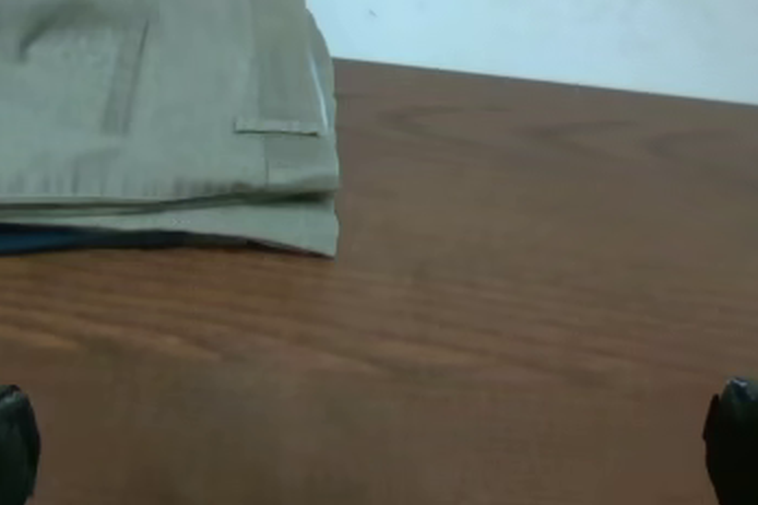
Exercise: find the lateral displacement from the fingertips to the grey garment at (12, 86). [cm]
left by 18.5
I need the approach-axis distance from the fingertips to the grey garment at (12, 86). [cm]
27.3
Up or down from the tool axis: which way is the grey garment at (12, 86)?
down
